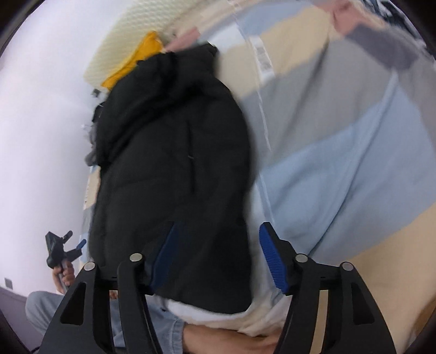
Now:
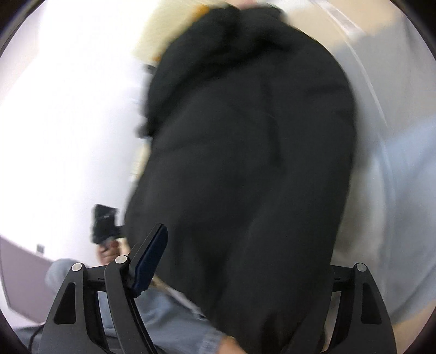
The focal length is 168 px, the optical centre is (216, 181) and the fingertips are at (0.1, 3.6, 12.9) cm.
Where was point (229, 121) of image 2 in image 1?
[163, 163]
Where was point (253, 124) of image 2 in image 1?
[178, 166]
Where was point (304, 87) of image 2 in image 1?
[216, 136]
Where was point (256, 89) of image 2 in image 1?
[183, 135]
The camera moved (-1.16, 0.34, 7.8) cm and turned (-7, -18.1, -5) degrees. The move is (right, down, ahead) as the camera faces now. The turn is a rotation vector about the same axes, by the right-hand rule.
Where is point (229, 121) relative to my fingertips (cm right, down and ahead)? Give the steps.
In image 1: (163, 163)
Lens distortion: too large to triangulate
Estimated depth ~ 16.7 cm
Right of the camera ~ 1.4 cm
Down from the camera ~ -6.3 cm
From the fingertips = (right, down, depth) - fingertips = (1.4, -6.3, 16.7) - (0.1, 3.6, 12.9) = (1.3, -9.9, 3.8) cm
Between the fingers? no
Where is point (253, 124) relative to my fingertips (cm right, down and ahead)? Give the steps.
In image 1: (178, 166)
Lens distortion: too large to triangulate
Estimated depth ~ 14.9 cm
Right of the camera ~ 3.5 cm
Down from the camera ~ -5.3 cm
From the fingertips = (right, down, depth) - fingertips = (3.5, -5.3, 14.9) - (0.1, 3.6, 12.9) = (3.4, -8.9, 2.0) cm
Between the fingers? no
